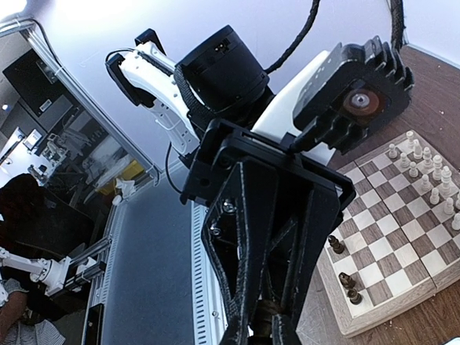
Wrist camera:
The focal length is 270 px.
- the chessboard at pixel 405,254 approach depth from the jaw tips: 8 in.
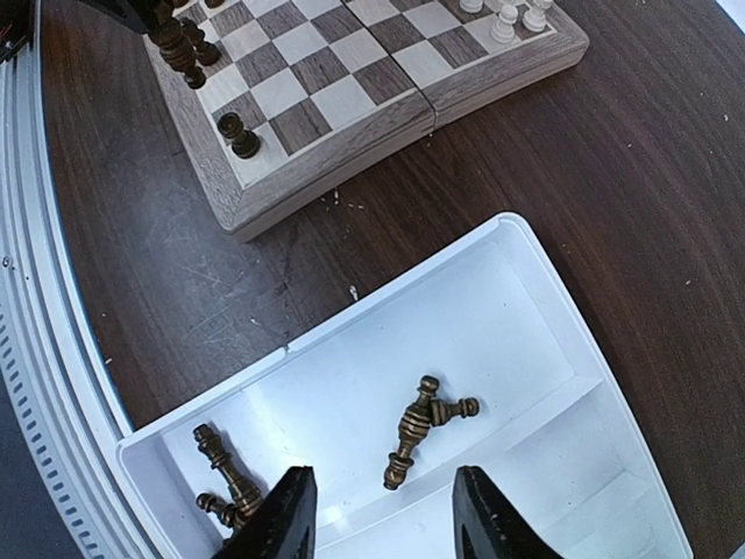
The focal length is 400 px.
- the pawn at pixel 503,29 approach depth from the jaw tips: 8 in.
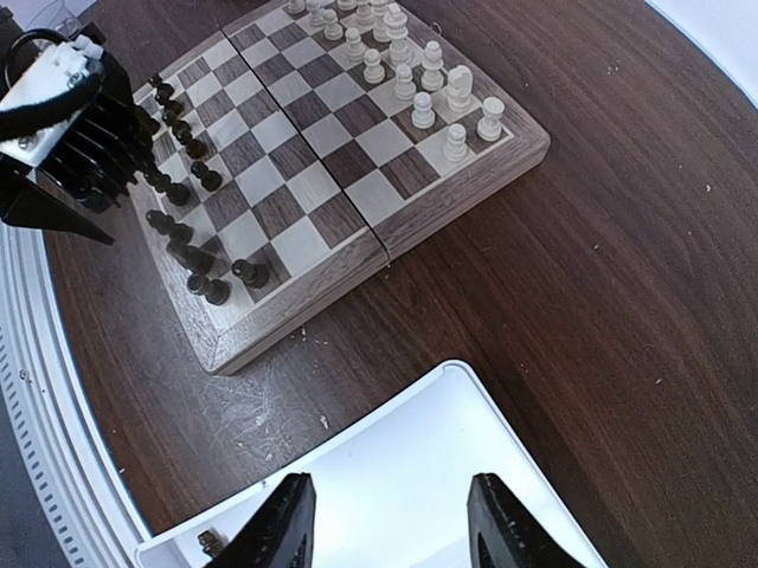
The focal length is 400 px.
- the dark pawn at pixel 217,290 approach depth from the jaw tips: 6 in.
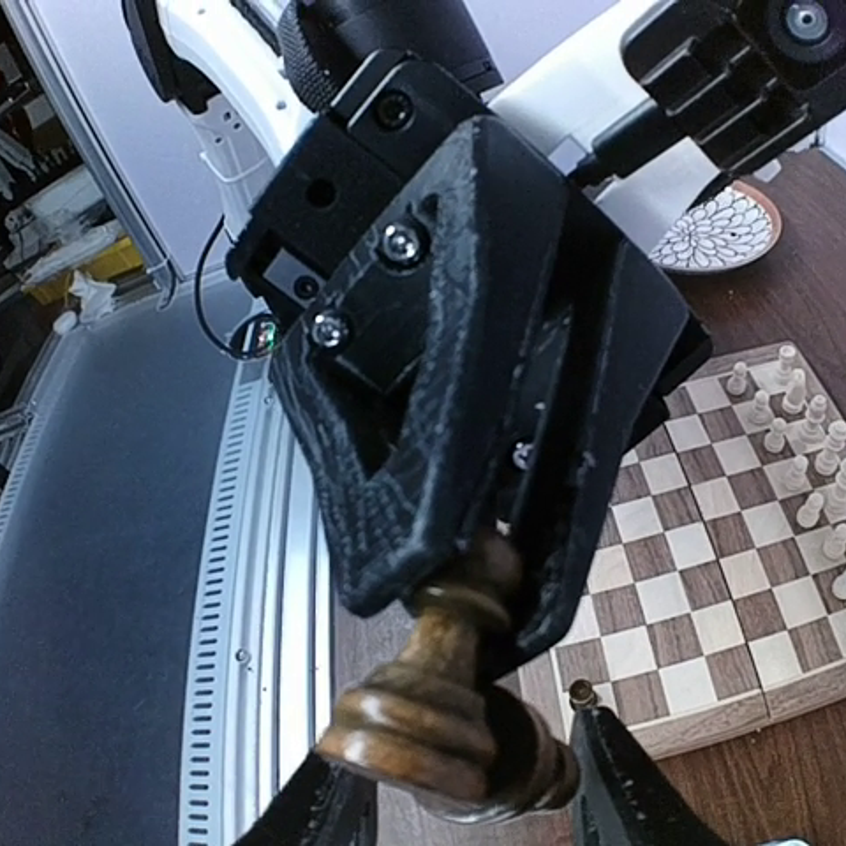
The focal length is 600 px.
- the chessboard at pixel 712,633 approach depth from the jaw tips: 7 in.
